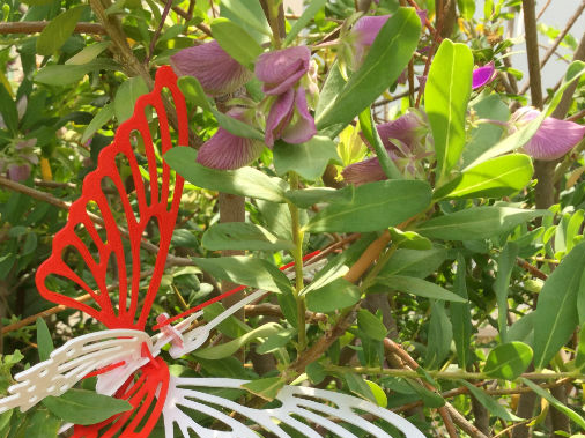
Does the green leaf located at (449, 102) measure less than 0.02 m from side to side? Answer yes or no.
Yes
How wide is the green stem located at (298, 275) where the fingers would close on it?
About 0.002 m
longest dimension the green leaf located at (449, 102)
About 0.034 m
